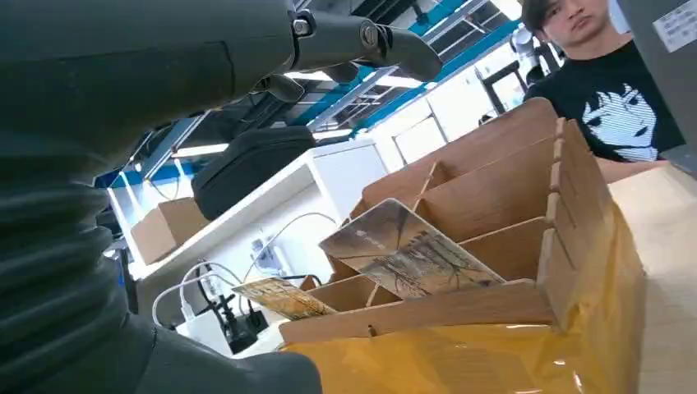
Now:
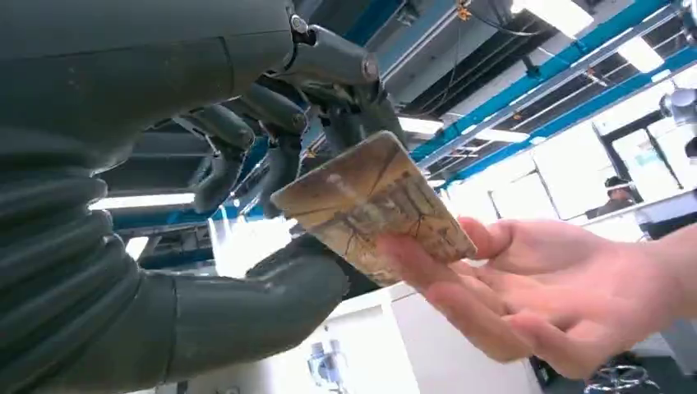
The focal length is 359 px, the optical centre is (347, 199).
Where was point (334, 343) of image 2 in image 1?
[272, 239]
